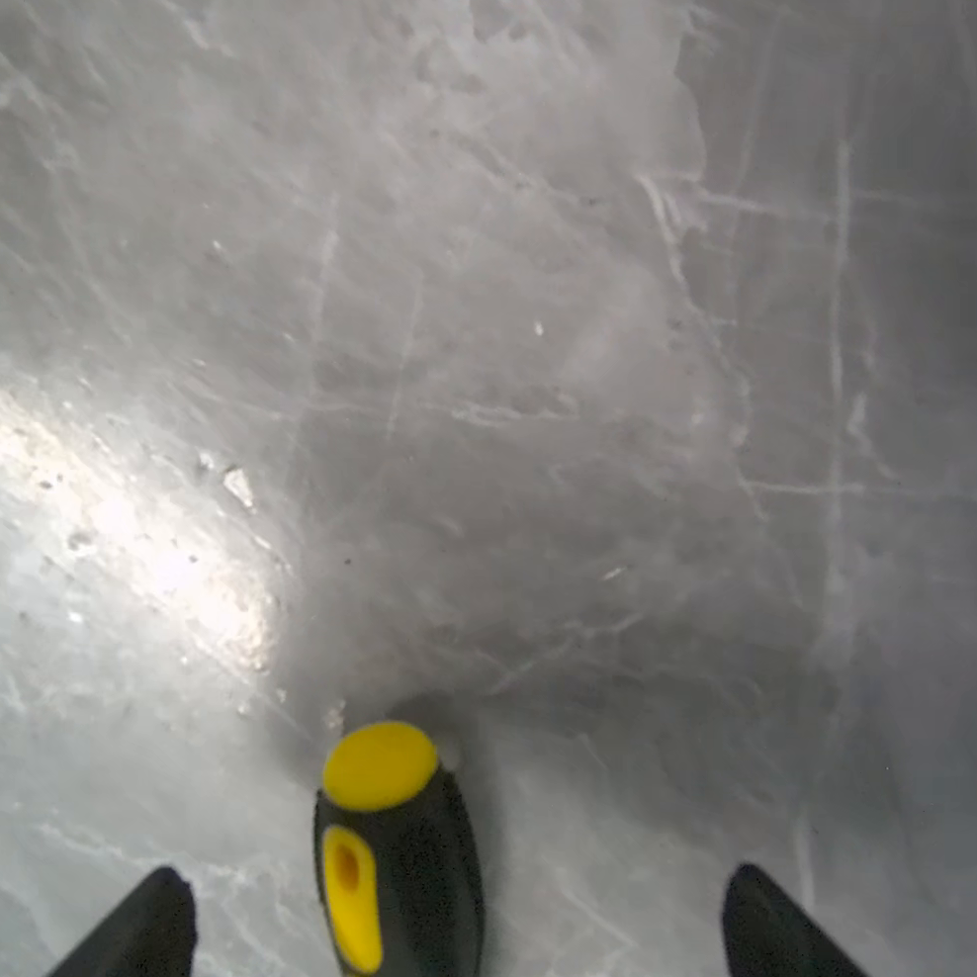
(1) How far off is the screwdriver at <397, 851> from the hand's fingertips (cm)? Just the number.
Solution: 0.9
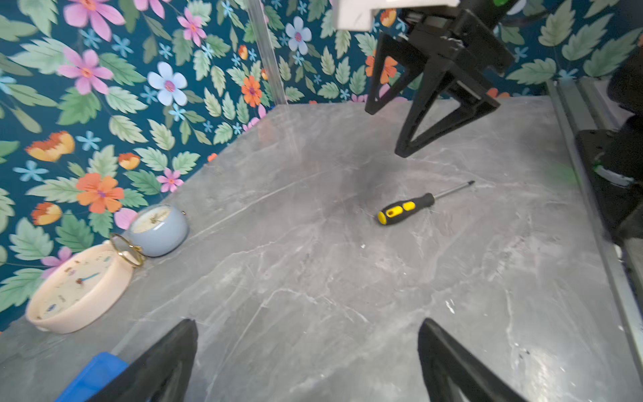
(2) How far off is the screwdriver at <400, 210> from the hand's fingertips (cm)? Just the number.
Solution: 25.9
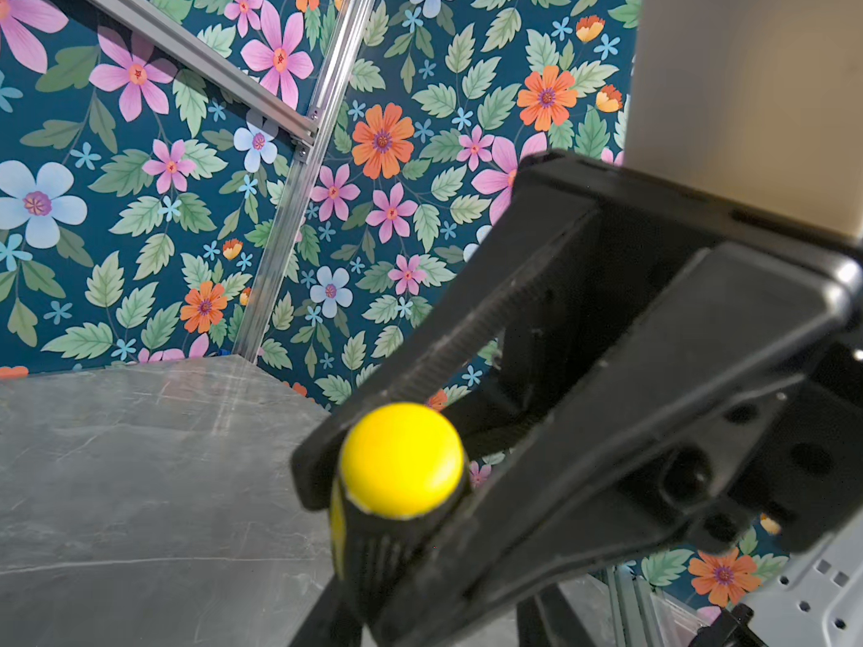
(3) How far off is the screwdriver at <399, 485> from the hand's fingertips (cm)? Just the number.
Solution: 4.2
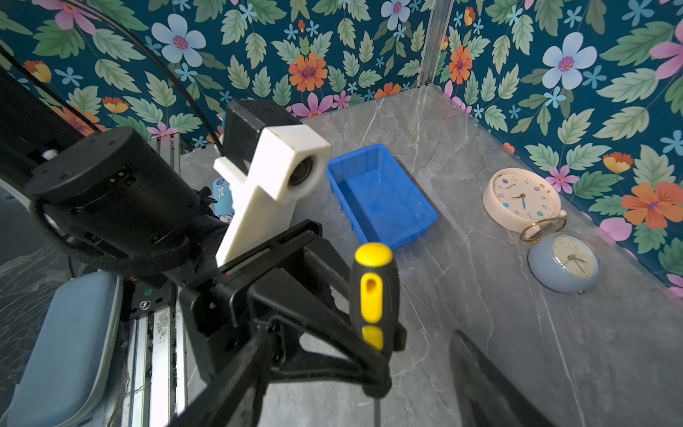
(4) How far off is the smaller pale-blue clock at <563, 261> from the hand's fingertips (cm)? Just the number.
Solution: 41.0
